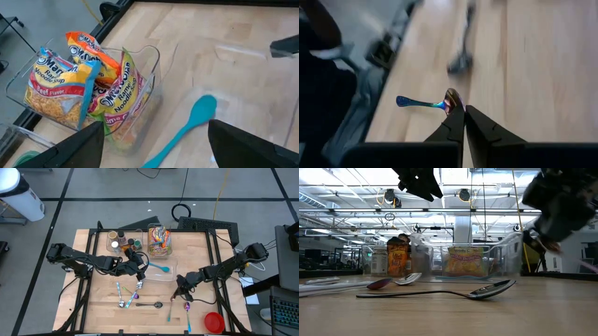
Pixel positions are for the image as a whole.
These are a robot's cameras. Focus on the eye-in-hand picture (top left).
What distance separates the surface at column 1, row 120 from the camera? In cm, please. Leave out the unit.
163.2

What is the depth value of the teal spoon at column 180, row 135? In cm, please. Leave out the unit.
33.6

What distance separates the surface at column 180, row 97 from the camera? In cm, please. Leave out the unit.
38.5

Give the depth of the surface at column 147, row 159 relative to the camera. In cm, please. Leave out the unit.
32.3

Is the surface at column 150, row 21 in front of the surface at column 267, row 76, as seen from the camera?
no

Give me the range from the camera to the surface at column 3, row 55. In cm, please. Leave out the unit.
230.1

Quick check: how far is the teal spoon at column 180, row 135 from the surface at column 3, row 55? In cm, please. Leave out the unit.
271.1

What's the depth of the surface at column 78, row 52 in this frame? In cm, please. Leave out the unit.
34.6

